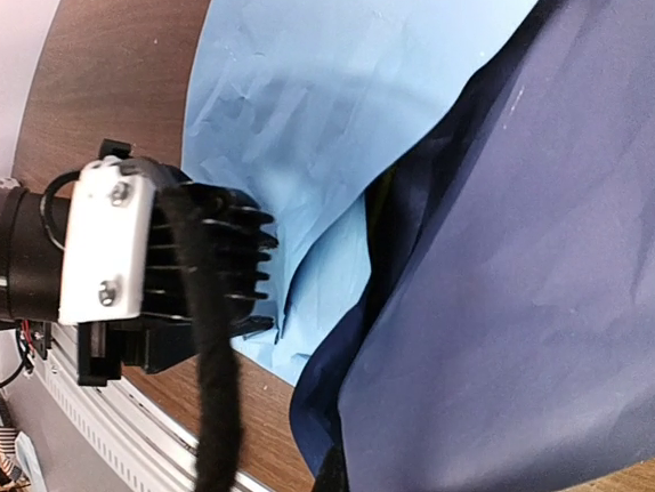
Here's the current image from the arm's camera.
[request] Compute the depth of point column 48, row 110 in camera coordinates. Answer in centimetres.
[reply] 39.7 centimetres.
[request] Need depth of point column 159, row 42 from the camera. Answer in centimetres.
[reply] 28.1 centimetres.
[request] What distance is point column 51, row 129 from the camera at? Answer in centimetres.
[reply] 38.6 centimetres.
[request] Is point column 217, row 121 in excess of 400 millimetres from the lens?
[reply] No.
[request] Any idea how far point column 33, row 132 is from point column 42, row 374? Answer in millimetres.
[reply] 329 millimetres.
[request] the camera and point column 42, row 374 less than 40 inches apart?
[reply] Yes.
